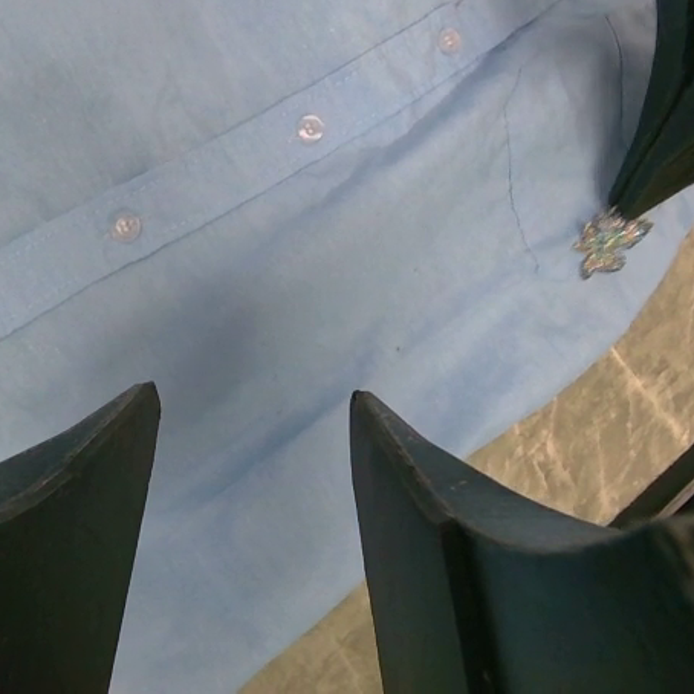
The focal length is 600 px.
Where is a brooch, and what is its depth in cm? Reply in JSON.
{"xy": [609, 234], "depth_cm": 30.4}
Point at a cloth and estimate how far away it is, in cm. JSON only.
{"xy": [72, 193], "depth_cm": 24.7}
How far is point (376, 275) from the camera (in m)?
0.275
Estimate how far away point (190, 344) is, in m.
0.262
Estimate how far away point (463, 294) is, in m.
0.293
